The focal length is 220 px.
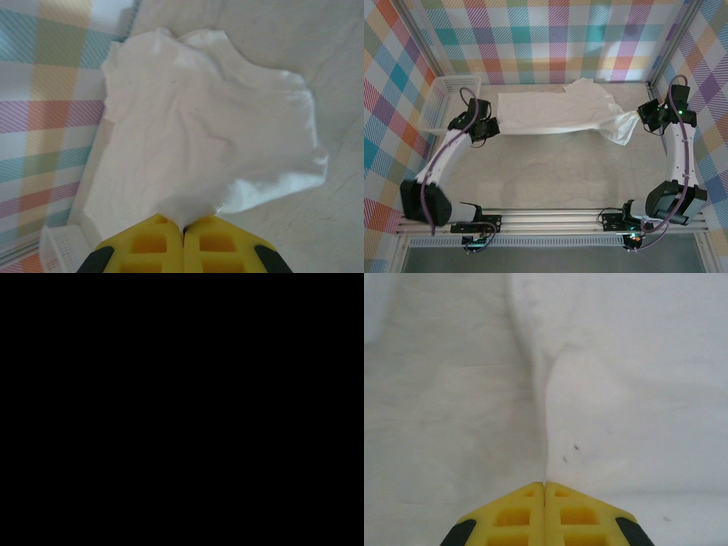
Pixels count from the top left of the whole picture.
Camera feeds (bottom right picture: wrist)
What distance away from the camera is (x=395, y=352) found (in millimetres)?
239

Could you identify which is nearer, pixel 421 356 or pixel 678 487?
pixel 421 356

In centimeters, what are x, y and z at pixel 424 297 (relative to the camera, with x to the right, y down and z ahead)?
(-13.5, -12.9, 25.1)

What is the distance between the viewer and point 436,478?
23.7 cm

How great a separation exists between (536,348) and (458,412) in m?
0.12

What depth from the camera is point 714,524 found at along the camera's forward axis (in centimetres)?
31.7

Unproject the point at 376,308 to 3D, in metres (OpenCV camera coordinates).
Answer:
(-0.175, -0.107, 0.232)

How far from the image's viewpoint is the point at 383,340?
0.24 m

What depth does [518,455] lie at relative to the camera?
0.854ft

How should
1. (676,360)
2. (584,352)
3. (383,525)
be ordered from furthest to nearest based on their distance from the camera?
(676,360) → (584,352) → (383,525)

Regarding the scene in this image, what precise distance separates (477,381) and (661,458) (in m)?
0.26

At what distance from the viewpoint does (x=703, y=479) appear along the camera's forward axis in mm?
319

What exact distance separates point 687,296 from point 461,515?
44.2cm

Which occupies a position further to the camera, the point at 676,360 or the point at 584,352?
the point at 676,360

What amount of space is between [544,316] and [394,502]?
270 millimetres

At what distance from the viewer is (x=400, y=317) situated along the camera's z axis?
243 millimetres

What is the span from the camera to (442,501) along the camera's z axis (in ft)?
0.78
